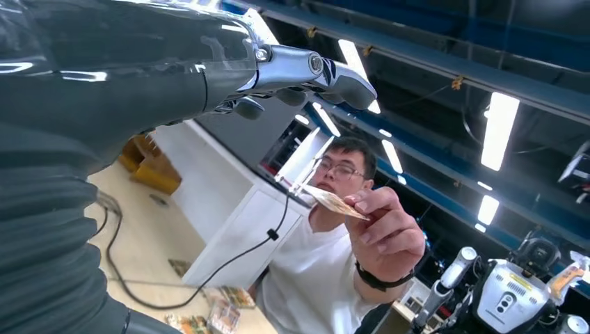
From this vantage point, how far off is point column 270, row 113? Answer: 58.9 cm
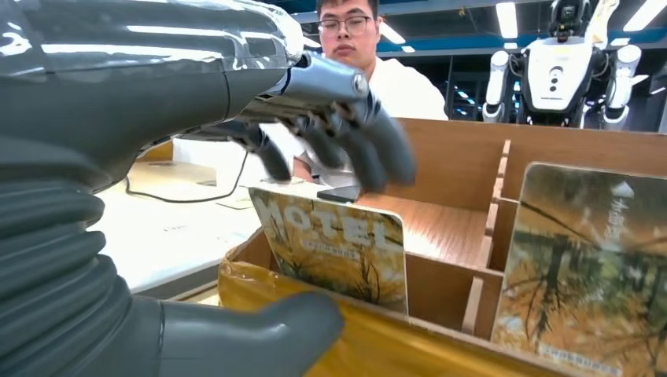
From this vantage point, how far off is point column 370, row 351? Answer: 11.4 cm
